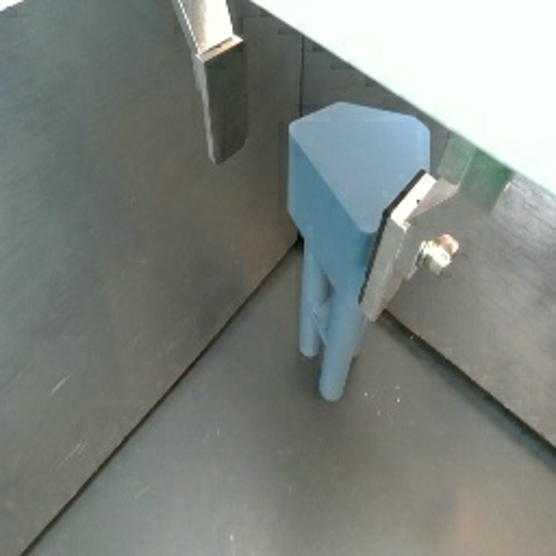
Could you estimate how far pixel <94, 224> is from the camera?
228 millimeters.
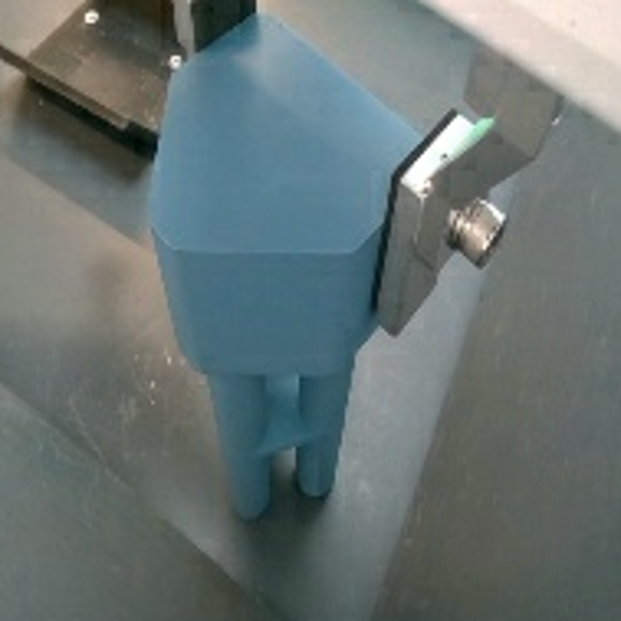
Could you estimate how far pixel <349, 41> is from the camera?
387 millimeters.
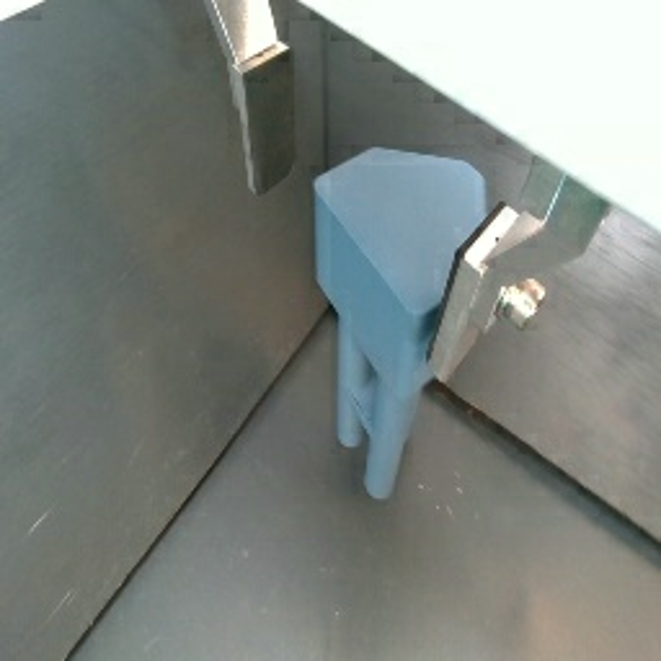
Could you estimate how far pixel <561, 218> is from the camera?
89 millimeters.
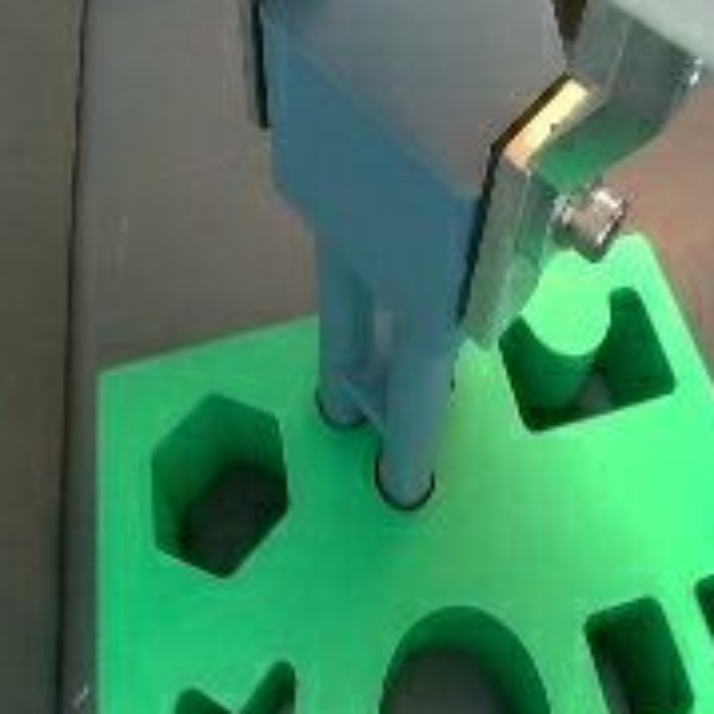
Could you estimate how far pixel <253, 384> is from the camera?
242 millimeters.
